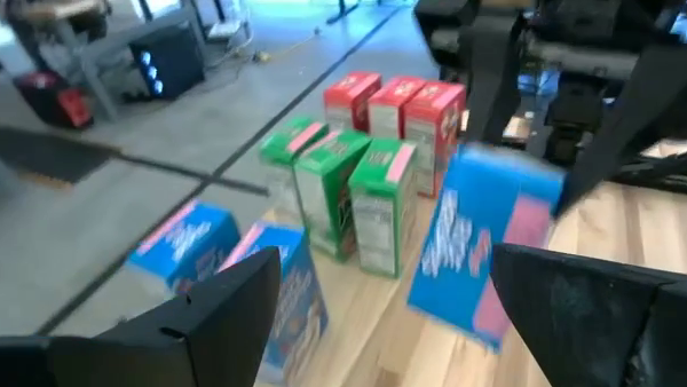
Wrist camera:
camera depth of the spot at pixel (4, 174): 2408 mm
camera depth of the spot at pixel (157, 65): 3006 mm
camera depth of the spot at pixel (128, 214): 2075 mm
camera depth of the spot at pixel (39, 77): 2939 mm
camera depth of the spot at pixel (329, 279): 385 mm
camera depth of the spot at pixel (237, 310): 77 mm
